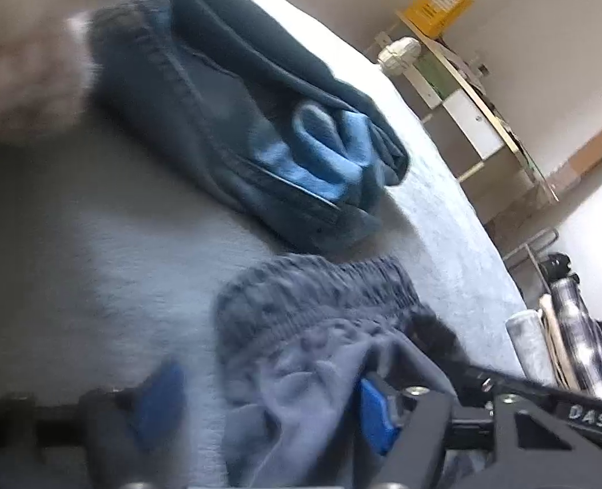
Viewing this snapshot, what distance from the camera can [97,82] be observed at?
181mm

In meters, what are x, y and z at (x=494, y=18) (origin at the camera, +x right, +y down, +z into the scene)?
(1.014, -1.168, 1.856)

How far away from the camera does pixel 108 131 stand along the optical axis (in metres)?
0.198

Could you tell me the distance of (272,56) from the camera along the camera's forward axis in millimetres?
263

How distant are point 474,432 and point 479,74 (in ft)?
6.781

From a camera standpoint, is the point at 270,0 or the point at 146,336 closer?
the point at 146,336

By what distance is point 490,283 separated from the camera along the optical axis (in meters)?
0.608

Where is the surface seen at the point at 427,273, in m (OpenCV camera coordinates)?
(0.123, 0.027, 0.410)

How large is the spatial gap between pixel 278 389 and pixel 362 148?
204 millimetres

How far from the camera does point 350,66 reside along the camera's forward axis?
766 mm

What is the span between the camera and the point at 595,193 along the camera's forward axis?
1.506m

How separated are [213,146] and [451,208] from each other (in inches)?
21.00

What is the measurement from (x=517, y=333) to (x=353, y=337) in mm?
480

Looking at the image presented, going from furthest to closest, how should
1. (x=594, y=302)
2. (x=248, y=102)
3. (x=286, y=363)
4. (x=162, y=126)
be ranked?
(x=594, y=302)
(x=248, y=102)
(x=162, y=126)
(x=286, y=363)

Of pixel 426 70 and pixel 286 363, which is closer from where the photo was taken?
pixel 286 363

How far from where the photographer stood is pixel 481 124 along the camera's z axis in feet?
4.564

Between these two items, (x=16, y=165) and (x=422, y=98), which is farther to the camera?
(x=422, y=98)

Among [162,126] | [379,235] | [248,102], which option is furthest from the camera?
[379,235]

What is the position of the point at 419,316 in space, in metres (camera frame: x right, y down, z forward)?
(0.058, 0.034, 0.203)

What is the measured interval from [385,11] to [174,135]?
71.26 inches

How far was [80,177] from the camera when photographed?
170 millimetres

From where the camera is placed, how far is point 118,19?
0.545 feet

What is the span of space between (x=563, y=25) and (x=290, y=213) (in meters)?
2.184
